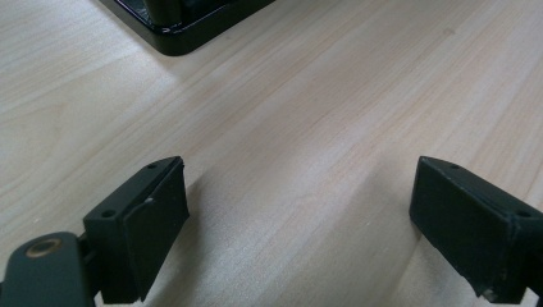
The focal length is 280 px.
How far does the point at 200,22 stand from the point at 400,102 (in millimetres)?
102

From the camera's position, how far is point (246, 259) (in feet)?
0.310

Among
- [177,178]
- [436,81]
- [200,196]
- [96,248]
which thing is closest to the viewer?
[96,248]

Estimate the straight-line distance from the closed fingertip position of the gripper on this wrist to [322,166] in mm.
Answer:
11

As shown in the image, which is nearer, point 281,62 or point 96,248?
point 96,248

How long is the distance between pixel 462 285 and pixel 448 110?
0.242 ft

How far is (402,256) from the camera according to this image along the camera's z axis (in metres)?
0.095

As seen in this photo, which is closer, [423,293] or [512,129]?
[423,293]

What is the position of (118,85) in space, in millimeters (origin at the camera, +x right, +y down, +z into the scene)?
(-72, -32, 130)

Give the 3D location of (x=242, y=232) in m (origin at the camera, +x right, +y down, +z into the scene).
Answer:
(-0.010, 0.028, 0.099)

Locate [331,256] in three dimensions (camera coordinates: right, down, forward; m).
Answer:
(0.020, 0.035, 0.095)

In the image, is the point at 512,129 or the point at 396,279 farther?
the point at 512,129

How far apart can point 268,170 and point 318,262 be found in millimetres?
38

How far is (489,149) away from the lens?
115mm

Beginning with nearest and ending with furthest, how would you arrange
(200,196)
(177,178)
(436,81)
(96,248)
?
(96,248) < (177,178) < (200,196) < (436,81)

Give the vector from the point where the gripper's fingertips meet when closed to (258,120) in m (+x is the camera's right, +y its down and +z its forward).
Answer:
(-0.016, -0.022, 0.007)

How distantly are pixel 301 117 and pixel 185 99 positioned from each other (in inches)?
2.10

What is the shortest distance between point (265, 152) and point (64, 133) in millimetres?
86

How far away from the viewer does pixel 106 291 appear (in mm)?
63

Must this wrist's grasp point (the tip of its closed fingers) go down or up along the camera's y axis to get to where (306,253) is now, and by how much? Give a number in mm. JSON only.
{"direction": "down", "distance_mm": 27}

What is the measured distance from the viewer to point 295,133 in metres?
0.118

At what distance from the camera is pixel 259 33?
147 millimetres

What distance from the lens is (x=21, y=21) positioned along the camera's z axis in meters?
0.150

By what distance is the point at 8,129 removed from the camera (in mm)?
118

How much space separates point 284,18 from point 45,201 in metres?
0.140

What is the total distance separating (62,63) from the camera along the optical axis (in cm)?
13.6

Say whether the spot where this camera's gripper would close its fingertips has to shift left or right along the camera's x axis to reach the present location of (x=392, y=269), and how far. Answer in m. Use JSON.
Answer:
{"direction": "right", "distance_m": 0.031}
